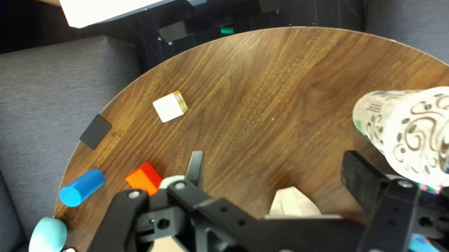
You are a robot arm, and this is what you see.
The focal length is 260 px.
Seen from the camera, in which direction would pushing the small cube at x=170, y=106 sideways never bring it nearer to the blue cylinder at x=80, y=189: right or left? Right.
If this photo were flipped left to right, would the blue cylinder at x=80, y=189 appear to the right or left of the small cube at x=170, y=106? Right.
If a grasp were aimed at the exact centre of this view, on which side of the light blue bowl at x=49, y=236 would the gripper close, right or left? Right.
Pushing the light blue bowl at x=49, y=236 leftward: does that bring it nearer the image centre? No.
